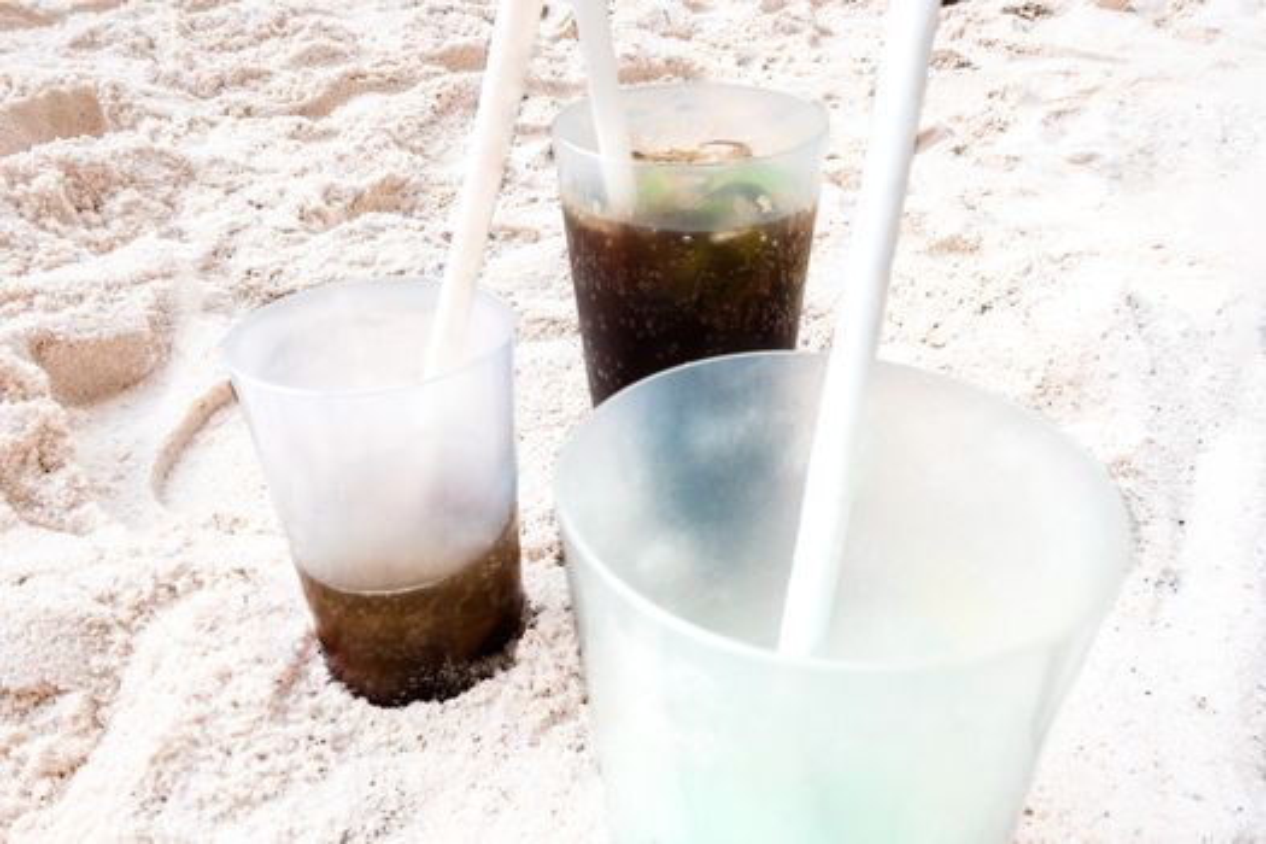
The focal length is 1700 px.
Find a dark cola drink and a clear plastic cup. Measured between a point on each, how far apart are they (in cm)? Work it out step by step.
Dark cola drink: pixel (423, 628), depth ≈ 44.5 cm
Clear plastic cup: pixel (389, 481), depth ≈ 42.9 cm
Difference across the image ≈ 4.0 cm
Depth difference = 44.5 - 42.9 = 1.6 cm
Distance = sqrt(difference across the image^2 + depth difference^2) = sqrt(4.0^2 + 1.6^2) = 4.3 cm
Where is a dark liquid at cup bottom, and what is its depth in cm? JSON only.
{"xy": [683, 292], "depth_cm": 47.9}
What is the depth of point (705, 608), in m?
0.39
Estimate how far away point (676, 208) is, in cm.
47.1
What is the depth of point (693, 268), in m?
0.47
